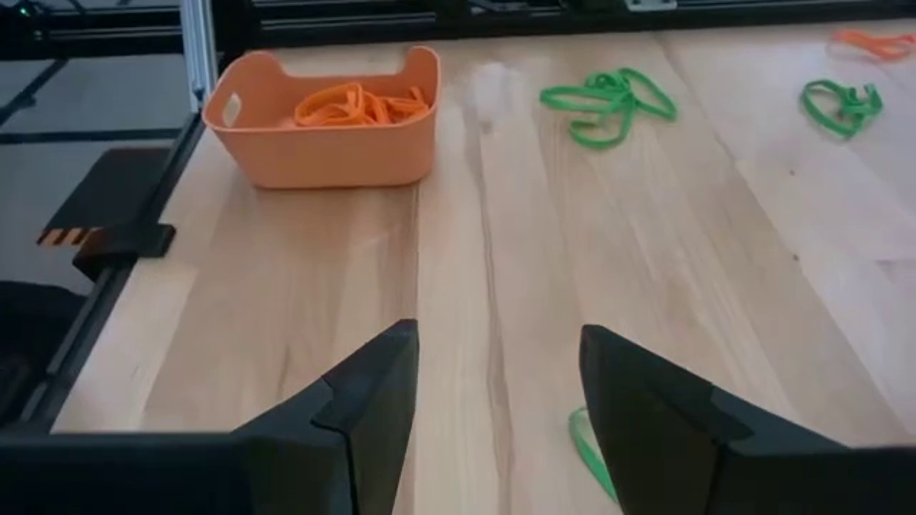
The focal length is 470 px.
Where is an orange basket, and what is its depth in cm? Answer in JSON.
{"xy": [291, 156], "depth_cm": 30.2}
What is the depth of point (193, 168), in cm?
35.5
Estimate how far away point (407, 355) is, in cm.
8.8
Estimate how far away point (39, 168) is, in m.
1.463
